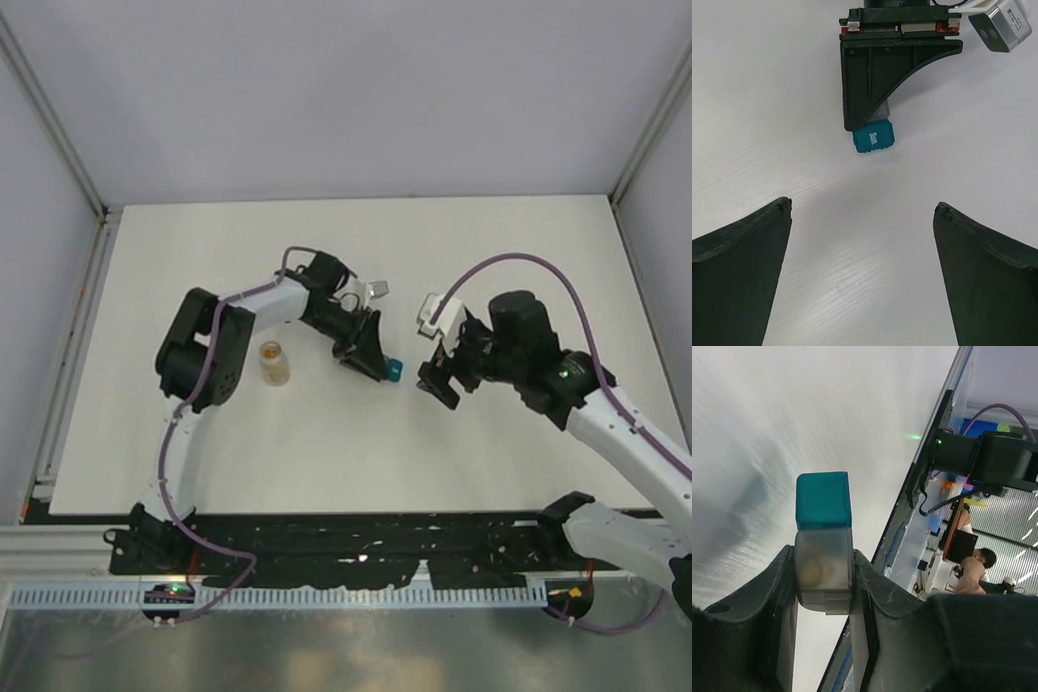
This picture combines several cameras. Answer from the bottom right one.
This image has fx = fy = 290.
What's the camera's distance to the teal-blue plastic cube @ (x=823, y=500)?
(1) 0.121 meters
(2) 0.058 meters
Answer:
(1)
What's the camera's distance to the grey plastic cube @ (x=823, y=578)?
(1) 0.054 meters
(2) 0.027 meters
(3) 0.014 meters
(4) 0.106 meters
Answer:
(4)
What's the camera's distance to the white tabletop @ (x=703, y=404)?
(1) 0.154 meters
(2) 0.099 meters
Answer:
(2)
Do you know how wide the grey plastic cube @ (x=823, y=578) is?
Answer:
0.021 meters
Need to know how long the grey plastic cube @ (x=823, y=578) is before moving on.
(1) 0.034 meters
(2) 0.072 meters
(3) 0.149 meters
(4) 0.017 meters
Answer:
(1)
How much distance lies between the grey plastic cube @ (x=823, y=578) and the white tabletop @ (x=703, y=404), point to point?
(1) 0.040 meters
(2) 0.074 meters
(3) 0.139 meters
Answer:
(2)
